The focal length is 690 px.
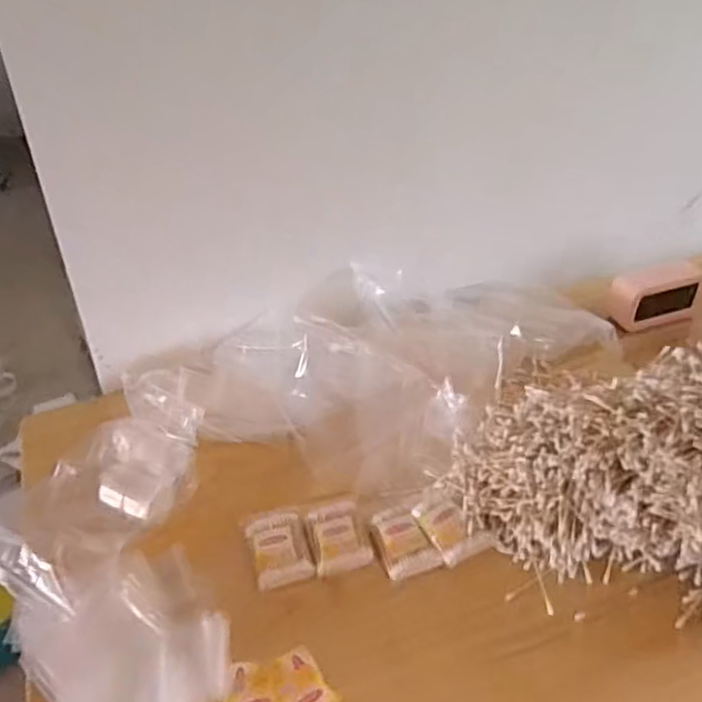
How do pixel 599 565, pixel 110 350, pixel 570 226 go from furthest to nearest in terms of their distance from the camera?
pixel 570 226
pixel 110 350
pixel 599 565

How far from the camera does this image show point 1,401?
5.352 ft

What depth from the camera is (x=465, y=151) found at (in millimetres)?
1222

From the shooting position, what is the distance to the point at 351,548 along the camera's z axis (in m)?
0.705

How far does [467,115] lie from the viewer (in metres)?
1.206

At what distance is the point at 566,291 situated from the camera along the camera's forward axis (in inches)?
41.74

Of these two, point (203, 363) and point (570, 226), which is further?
point (570, 226)

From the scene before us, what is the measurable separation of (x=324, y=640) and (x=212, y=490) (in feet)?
0.714

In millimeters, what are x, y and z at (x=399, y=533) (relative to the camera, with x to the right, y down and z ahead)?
(50, 188, 712)

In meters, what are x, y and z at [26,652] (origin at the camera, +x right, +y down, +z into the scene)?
(-0.289, 0.268, 0.616)

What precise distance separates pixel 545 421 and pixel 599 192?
791mm

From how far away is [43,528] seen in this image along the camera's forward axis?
2.314 ft

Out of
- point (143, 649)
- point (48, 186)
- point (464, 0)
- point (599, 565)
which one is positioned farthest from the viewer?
point (464, 0)

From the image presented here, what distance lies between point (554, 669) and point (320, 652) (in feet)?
0.696

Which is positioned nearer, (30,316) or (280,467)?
(280,467)

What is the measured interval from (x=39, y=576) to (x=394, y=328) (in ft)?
1.665

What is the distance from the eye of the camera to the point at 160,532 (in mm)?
723

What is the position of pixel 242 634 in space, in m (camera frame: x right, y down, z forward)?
(-0.101, 0.264, 0.644)

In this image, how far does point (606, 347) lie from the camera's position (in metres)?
0.934

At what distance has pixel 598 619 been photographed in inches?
25.77

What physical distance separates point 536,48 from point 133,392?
965 mm

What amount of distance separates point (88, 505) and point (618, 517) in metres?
0.544
